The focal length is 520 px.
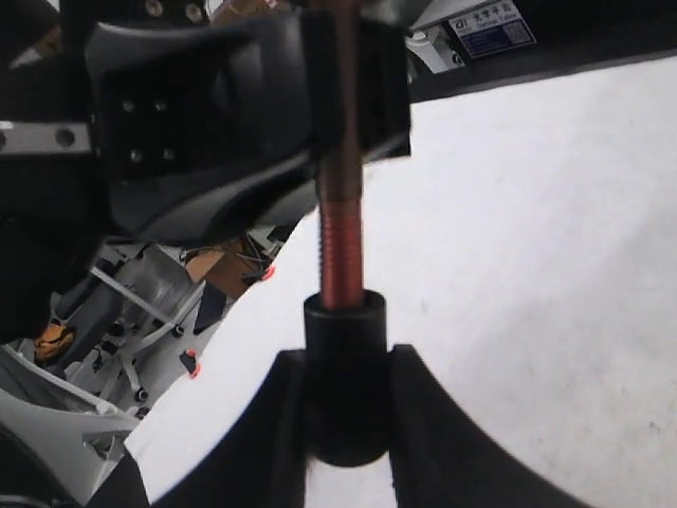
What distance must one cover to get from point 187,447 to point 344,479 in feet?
0.88

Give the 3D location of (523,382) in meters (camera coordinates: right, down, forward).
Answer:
(0.120, 0.098, 0.349)

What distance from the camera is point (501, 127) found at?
57.6 centimetres

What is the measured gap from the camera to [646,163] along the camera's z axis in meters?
0.40

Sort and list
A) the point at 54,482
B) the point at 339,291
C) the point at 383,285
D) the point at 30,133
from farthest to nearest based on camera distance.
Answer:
the point at 54,482 → the point at 383,285 → the point at 30,133 → the point at 339,291

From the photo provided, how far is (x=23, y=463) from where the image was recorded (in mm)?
734

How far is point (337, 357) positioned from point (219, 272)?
2321 millimetres

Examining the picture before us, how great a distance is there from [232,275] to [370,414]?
7.531 feet

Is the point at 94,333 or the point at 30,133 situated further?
the point at 94,333

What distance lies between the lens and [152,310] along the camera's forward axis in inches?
103.59

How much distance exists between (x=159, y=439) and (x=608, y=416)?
54.4cm

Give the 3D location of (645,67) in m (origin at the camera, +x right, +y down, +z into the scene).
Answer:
(0.271, -0.151, 0.470)

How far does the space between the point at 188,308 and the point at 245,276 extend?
391 mm

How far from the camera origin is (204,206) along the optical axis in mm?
142

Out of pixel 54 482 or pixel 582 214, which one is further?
pixel 54 482

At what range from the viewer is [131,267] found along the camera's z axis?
3625 millimetres

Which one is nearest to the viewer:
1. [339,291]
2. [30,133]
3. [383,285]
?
[339,291]

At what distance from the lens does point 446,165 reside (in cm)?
60.4

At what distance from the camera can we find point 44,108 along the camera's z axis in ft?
0.49

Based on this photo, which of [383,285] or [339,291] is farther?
[383,285]

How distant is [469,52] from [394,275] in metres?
0.41

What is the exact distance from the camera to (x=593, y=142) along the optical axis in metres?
0.45

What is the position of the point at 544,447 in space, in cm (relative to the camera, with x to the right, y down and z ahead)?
(11.9, 12.5, 31.1)
